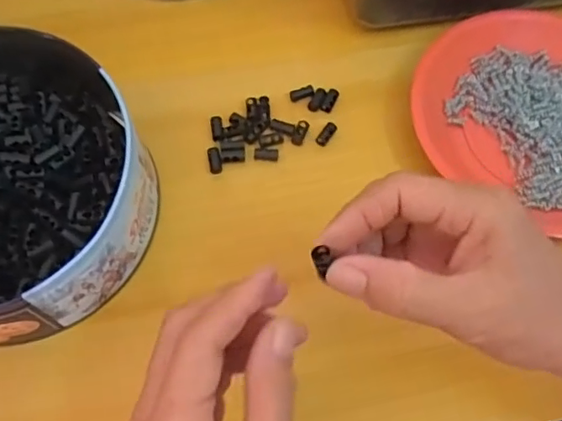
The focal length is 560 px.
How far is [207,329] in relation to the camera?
0.23m

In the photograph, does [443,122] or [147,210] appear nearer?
[147,210]

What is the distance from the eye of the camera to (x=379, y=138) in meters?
0.42

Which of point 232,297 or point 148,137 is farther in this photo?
point 148,137

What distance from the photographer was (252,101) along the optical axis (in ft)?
1.40

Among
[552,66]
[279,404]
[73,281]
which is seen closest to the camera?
[279,404]

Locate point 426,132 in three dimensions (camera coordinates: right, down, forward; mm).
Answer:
(104, -56, 401)

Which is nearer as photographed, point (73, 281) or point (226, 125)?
point (73, 281)

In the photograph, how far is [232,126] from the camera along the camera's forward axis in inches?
16.44

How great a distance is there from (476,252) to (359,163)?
18.6 centimetres

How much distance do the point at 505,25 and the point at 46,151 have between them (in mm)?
360

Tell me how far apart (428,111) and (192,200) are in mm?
185

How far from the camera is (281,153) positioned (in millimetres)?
413

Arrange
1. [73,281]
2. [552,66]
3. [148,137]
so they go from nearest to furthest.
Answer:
[73,281], [148,137], [552,66]

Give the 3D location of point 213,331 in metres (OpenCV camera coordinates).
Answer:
(-0.027, 0.049, 0.226)

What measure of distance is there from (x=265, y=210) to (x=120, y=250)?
0.11 metres

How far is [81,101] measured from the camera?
1.308 feet

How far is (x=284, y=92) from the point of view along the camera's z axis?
43.2cm

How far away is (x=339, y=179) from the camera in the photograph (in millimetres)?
412

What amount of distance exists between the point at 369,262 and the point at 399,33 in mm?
282

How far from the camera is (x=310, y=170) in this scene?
413 mm

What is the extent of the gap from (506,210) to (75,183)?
265mm

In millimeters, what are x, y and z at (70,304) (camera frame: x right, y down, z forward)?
(-123, 55, 327)
